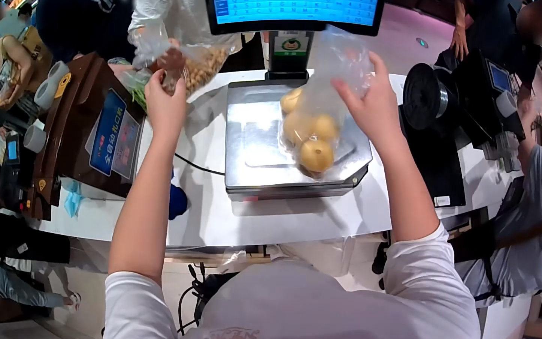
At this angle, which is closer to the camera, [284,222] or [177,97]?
[177,97]

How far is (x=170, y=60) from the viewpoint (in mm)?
465

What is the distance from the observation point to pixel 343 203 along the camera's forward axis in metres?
0.652

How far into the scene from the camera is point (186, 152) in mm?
702

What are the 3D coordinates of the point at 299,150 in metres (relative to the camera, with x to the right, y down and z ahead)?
(0.059, -0.040, 0.479)

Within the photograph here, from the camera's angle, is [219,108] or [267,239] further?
[219,108]

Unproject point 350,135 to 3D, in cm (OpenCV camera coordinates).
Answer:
(18.8, -8.0, 52.4)

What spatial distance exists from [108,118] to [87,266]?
3.338 feet

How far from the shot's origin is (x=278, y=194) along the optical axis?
0.549 metres

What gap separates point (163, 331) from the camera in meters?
0.210

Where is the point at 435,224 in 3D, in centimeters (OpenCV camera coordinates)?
(27.8, 9.2, 31.0)

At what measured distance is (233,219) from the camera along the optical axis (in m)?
0.638

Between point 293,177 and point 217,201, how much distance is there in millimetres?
258

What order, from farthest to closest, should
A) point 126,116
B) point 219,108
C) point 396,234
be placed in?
point 219,108, point 126,116, point 396,234

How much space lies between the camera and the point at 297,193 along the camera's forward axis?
54.9cm

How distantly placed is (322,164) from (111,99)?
58.5 cm

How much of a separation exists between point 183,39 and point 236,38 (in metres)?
0.209

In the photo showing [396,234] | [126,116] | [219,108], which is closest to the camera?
[396,234]

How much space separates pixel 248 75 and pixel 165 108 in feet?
1.613

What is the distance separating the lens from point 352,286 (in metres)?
1.305

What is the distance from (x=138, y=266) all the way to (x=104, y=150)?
0.405 m

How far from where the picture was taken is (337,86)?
322mm
